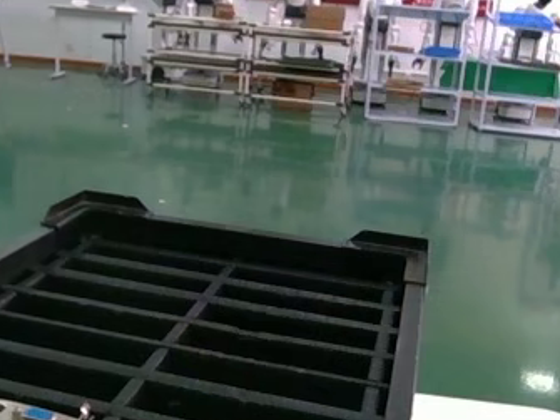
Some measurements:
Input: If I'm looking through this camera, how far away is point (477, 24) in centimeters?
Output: 591
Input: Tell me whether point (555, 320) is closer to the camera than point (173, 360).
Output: No
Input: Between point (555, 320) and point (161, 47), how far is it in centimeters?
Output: 462
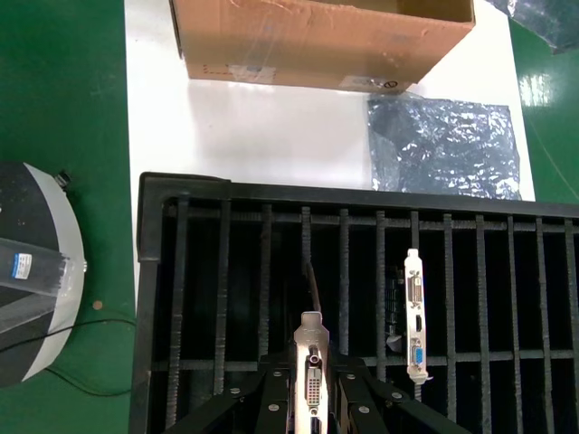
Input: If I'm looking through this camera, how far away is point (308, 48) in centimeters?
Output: 39
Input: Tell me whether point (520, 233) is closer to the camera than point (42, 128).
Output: Yes
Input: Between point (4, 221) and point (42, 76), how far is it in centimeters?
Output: 44
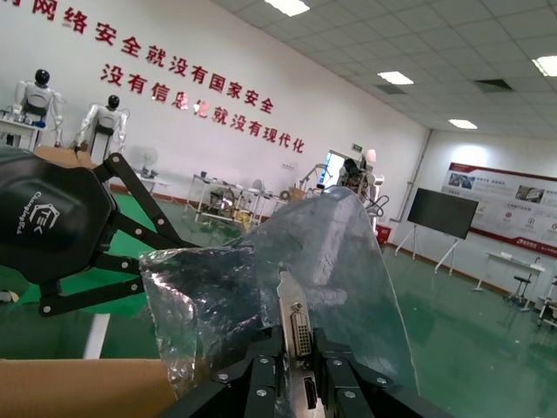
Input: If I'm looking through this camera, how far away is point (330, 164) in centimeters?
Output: 643
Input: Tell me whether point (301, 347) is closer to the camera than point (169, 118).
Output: Yes
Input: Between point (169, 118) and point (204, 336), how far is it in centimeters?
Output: 555
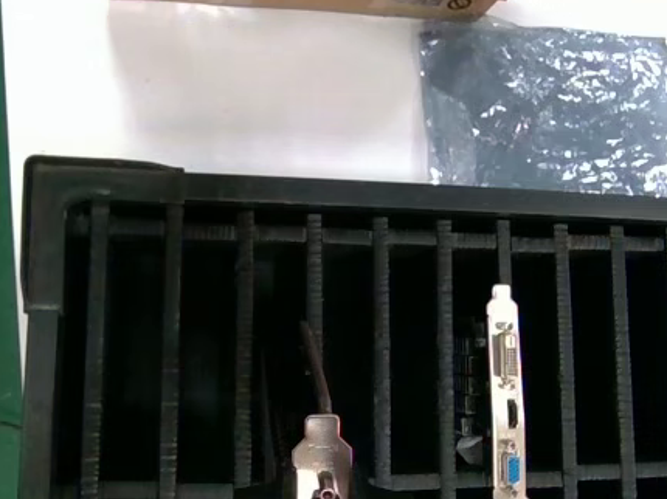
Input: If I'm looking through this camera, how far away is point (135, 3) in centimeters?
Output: 44
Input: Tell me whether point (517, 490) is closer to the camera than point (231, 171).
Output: Yes
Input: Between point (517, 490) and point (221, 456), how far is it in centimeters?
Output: 16
